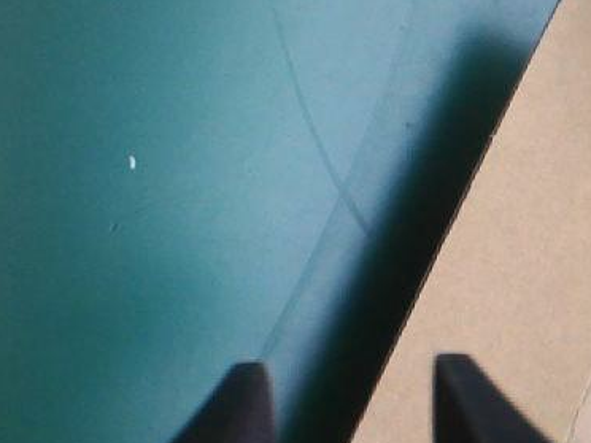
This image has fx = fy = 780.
Input: Which one is more distant from the lens: the point at column 397, row 13 or the point at column 415, row 326?
Output: the point at column 397, row 13
Input: Compared with the point at column 43, row 316, is the point at column 474, row 437 closer to the camera? (yes/no)
Output: yes
Input: What is the direct line distance between the point at column 56, row 119 and the point at column 397, row 13?
Output: 125 mm
Input: What's the z-distance of the point at column 339, row 383 from the camera?
Output: 277 mm
Input: Depth of the point at column 56, row 119 from the viewer?
Output: 258 mm
Input: Camera-to-point at column 434, row 197 range?
Output: 288 mm
